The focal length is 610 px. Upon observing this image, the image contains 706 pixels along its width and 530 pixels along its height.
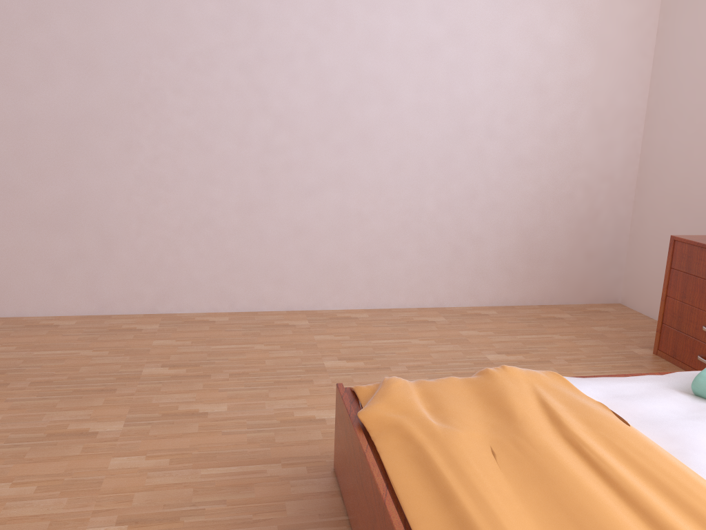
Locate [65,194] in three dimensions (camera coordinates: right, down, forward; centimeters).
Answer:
(-155, -38, 328)

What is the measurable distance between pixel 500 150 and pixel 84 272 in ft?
8.22

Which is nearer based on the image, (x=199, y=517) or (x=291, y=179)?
(x=199, y=517)

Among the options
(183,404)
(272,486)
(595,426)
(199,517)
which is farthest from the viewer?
(183,404)

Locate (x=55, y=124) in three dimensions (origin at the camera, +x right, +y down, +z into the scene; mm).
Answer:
(-1556, -734, 3198)

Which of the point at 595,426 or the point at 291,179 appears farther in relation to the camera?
the point at 291,179

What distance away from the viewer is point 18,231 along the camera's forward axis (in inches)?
129

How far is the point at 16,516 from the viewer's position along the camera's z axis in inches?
66.9

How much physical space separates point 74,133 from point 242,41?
101 cm

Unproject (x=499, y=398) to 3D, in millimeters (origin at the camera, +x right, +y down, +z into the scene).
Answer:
(423, 385, 1764)

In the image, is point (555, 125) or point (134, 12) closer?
point (134, 12)

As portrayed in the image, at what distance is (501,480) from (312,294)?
2386 mm

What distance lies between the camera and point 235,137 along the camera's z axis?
3.38 meters

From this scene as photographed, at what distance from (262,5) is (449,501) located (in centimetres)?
281

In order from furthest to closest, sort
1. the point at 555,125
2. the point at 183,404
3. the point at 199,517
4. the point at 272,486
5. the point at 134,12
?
the point at 555,125
the point at 134,12
the point at 183,404
the point at 272,486
the point at 199,517

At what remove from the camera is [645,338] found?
3.39 metres

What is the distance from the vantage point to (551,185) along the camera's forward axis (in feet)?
12.5

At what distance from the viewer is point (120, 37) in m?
3.17

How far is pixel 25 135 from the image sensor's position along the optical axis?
10.4ft

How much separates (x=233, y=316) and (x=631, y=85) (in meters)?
2.79

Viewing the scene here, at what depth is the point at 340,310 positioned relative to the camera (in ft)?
12.1

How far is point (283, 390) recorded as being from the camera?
257 cm

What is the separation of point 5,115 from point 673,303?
3.50 metres
